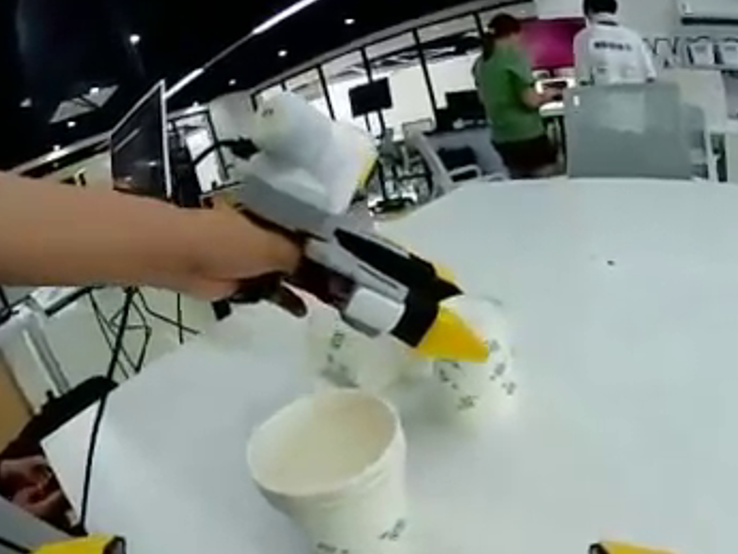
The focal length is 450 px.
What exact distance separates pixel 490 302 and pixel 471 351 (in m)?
0.05

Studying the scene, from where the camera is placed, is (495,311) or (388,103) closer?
(495,311)

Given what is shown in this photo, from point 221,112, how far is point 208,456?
5.72 metres

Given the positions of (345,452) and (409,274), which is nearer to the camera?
(345,452)

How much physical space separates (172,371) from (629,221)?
0.76 metres

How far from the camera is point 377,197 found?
16.193ft

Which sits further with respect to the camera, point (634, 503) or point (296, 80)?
point (296, 80)

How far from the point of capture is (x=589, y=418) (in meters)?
0.29

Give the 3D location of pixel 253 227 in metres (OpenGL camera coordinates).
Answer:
(-0.069, 0.030, -0.262)

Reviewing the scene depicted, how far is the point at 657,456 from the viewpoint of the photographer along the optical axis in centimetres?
23.2

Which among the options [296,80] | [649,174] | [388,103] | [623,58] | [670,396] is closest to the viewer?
[670,396]

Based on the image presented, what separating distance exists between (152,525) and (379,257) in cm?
27.0

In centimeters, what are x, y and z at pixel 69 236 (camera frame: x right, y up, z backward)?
(-16.7, 2.8, -21.2)

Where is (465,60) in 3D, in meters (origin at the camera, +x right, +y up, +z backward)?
(1.131, 2.564, -4.780)

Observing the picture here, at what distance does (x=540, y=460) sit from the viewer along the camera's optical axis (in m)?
0.26

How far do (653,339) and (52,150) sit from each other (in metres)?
6.26

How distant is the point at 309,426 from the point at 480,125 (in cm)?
413.8

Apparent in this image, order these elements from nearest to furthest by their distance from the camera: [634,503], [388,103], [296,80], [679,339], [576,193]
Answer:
1. [634,503]
2. [679,339]
3. [576,193]
4. [388,103]
5. [296,80]

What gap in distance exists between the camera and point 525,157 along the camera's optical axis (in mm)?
2159

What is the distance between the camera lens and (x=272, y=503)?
0.18m

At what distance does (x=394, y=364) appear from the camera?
0.40 m

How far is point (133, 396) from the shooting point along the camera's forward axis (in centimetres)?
50.2

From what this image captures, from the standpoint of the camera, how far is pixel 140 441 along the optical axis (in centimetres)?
39.9
